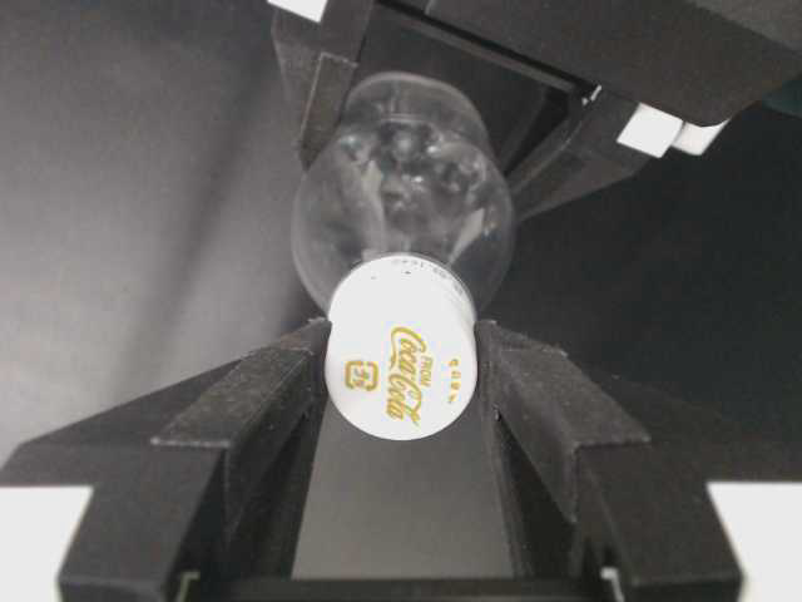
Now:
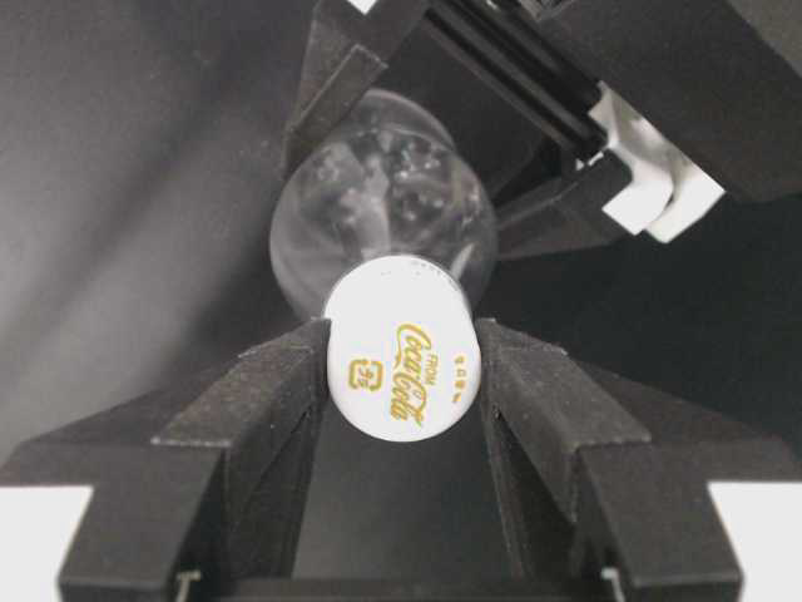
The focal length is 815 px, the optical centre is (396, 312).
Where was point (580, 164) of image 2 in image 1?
[585, 101]
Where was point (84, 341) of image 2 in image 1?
[190, 374]
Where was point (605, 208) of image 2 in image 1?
[621, 139]
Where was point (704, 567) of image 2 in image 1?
on the gripper
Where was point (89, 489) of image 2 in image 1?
on the gripper
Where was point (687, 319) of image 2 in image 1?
[775, 214]
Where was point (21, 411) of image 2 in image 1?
hidden
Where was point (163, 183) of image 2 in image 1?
[218, 214]
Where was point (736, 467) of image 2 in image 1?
on the gripper
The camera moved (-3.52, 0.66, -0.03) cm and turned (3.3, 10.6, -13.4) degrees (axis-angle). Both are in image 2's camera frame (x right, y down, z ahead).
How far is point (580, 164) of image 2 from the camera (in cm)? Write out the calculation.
Same point in image 1: (585, 101)
Lens distortion: small
With the camera's turn undone = (585, 101) rotated by (-3.3, -10.6, 13.4) degrees = (467, 186)
Parallax in x = 467 − 580 = -113 px
Pixels from centre = 467 − 396 = 71 px
Depth = (focal length × move right − pixels from centre × move ahead) ÷ parallax = (815 × (-3.52) − 71 × (-0.03)) ÷ (-113) = (-2868.8 − (-2.13)) ÷ (-113) = -2866.67 ÷ (-113) = 25.4 cm
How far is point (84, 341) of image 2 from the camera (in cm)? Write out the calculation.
Same point in image 1: (190, 374)
Lens distortion: small
With the camera's turn undone = (190, 374) rotated by (-3.3, -10.6, 13.4) degrees = (4, 355)
Parallax in x = 4 − 84 = -80 px
Pixels from centre = 4 − 396 = -392 px
Depth = (focal length × move right − pixels from centre × move ahead) ÷ parallax = (815 × (-3.52) − (-392) × (-0.03)) ÷ (-80) = (-2868.8 − 11.76) ÷ (-80) = -2880.56 ÷ (-80) = 36.0 cm
